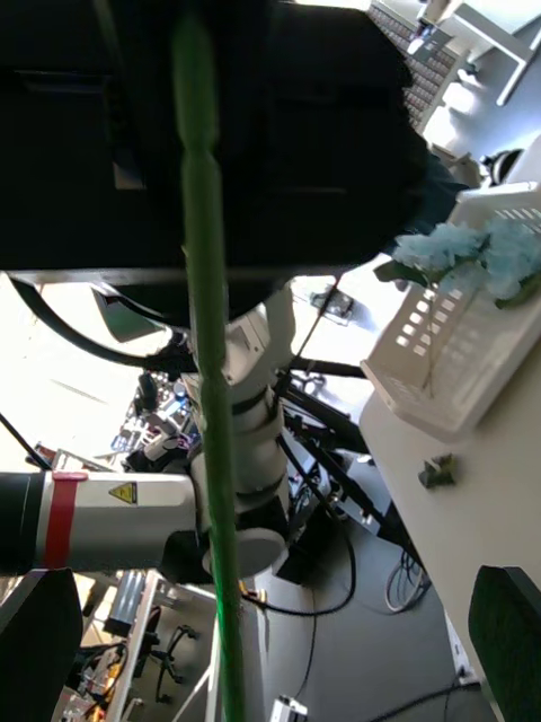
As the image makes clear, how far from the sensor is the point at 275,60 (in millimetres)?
106

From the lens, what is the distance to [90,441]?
4.414 meters

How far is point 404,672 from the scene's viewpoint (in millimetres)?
1563

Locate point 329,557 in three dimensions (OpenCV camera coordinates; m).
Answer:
(0.352, 1.060, 2.397)

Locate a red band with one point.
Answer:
(64, 519)

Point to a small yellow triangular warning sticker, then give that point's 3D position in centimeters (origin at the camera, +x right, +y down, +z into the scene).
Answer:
(121, 494), at (-13.2, 12.1, 40.5)

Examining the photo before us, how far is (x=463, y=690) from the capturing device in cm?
131.6

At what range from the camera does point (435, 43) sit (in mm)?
2821

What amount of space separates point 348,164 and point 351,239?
0.73 inches

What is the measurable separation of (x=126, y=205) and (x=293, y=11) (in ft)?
0.209

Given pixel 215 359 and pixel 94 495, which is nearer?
pixel 215 359

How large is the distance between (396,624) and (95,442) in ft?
11.461

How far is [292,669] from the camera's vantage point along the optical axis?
2.244m

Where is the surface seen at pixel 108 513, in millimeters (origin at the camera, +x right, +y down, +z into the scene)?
(-139, 135, 392)

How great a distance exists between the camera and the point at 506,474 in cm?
56.3

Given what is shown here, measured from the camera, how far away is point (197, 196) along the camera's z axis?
6.8cm

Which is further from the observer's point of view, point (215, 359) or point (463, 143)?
point (463, 143)

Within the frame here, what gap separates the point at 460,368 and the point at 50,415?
443.3cm

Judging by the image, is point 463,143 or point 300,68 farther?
point 463,143
